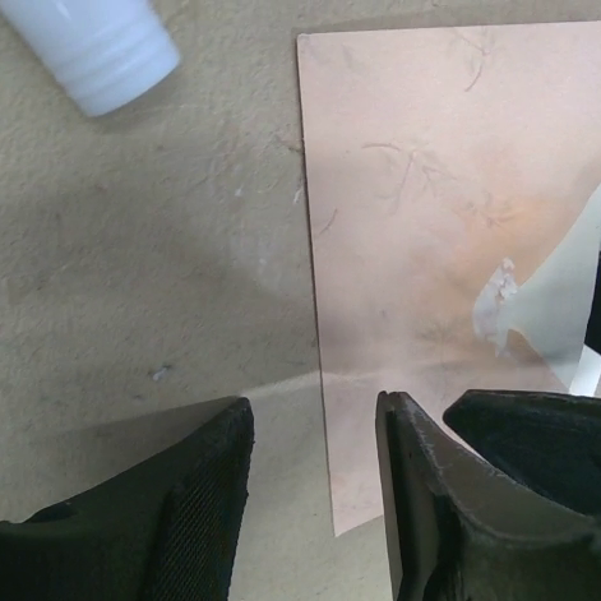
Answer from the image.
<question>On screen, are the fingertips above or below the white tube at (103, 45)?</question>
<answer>below</answer>
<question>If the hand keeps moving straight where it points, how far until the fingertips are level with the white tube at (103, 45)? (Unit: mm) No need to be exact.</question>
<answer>7</answer>
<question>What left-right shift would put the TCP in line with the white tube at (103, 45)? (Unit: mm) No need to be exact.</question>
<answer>left by 31</answer>
